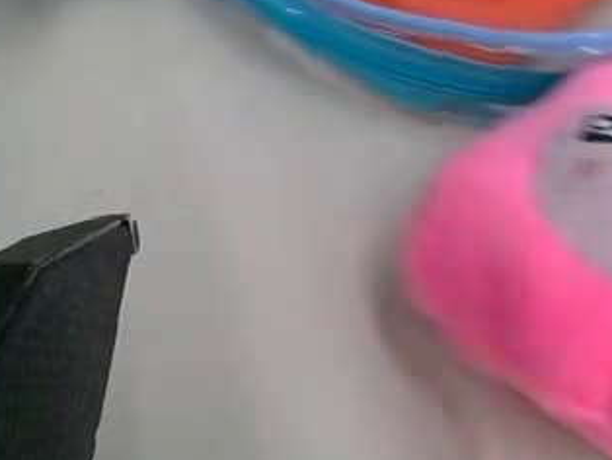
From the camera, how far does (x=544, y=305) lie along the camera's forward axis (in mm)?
150

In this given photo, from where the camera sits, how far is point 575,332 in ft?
0.478

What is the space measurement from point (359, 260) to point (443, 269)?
3.8cm

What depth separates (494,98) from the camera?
0.209 meters

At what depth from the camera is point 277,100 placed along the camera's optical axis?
0.233m

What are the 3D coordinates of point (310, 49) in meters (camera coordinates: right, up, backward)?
(0.002, 0.056, -0.238)

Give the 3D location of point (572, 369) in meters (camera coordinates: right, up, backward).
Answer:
(0.052, -0.027, -0.146)

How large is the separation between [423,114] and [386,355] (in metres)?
0.074

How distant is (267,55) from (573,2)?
9.6 centimetres

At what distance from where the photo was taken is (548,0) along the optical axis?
8.73 inches

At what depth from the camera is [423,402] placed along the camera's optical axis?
0.183 meters

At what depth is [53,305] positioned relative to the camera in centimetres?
7.8

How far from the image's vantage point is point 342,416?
7.25 inches

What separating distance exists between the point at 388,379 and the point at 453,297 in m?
0.031

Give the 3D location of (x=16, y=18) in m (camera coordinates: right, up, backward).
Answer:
(-0.095, 0.070, -0.257)

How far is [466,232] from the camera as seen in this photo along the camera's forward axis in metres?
0.164

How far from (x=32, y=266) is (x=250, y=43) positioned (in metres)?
0.182

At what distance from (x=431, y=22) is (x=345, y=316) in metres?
0.081
